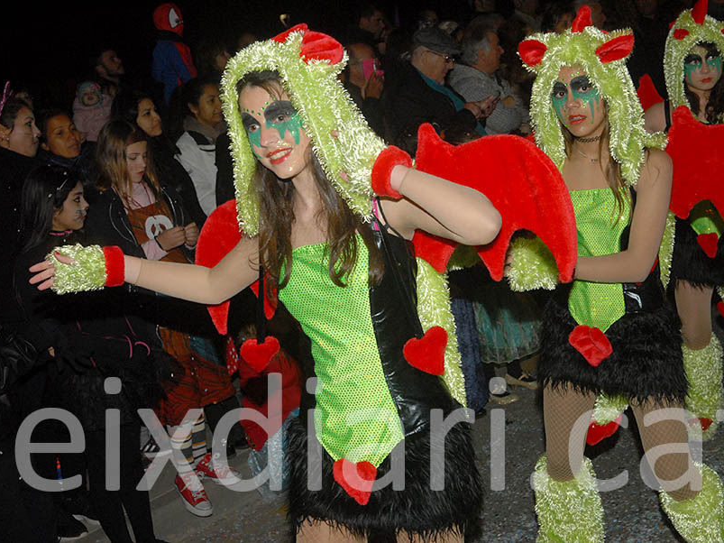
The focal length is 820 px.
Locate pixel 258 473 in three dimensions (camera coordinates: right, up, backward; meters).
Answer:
(-0.61, -1.18, -4.83)

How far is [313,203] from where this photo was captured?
2.68 meters

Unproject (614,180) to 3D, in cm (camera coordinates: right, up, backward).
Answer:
(100, 36, -324)

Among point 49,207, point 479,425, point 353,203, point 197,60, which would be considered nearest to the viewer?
point 353,203

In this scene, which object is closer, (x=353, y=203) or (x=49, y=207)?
(x=353, y=203)

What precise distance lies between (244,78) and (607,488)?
115 inches

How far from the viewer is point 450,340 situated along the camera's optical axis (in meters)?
2.67

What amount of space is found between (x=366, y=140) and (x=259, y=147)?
471mm

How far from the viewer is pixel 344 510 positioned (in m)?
2.60

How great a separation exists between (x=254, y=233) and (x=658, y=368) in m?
1.61

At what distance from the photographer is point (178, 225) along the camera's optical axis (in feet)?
14.5

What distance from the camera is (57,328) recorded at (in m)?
3.63

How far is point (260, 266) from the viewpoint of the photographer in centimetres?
278

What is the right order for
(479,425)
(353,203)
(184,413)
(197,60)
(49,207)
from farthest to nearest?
1. (197,60)
2. (479,425)
3. (184,413)
4. (49,207)
5. (353,203)

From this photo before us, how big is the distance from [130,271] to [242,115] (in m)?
0.67

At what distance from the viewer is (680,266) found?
4.34 metres

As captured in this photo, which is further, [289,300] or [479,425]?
[479,425]

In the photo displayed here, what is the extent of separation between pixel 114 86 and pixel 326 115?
4.51m

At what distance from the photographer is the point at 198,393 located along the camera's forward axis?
14.5ft

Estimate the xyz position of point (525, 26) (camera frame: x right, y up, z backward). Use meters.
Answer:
(1.49, 2.23, -7.45)

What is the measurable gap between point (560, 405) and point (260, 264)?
1388 millimetres

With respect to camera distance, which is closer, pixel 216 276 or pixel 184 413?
pixel 216 276

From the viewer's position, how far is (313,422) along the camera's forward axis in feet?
9.02
